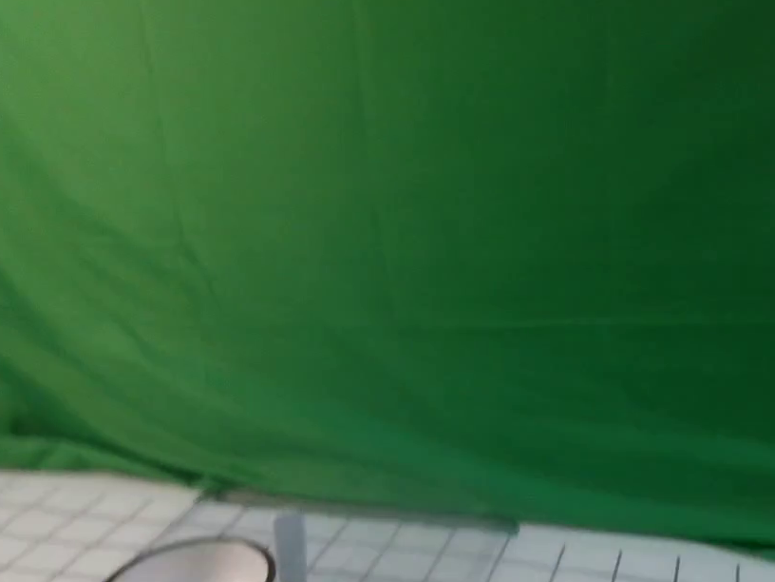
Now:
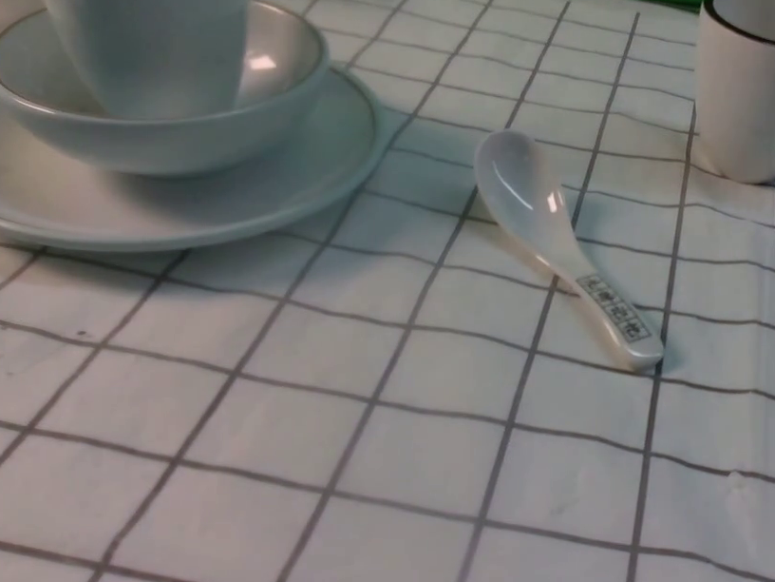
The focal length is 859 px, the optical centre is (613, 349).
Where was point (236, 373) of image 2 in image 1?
out of view
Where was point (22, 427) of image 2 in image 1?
out of view
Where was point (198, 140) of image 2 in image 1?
out of view
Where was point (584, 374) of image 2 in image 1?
out of view
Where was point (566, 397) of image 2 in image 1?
out of view
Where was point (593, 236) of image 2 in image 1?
out of view
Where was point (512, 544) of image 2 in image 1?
out of view
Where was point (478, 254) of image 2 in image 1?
out of view
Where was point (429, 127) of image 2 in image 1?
out of view
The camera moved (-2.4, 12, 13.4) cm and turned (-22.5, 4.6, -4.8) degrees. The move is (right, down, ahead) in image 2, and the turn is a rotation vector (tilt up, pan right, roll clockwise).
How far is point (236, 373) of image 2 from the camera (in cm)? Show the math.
Match in image 1: out of view, so can't triangulate
Depth by eye ~ 30.1 cm
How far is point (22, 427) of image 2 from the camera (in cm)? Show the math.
Match in image 1: out of view, so can't triangulate
Depth by eye ~ 27.2 cm
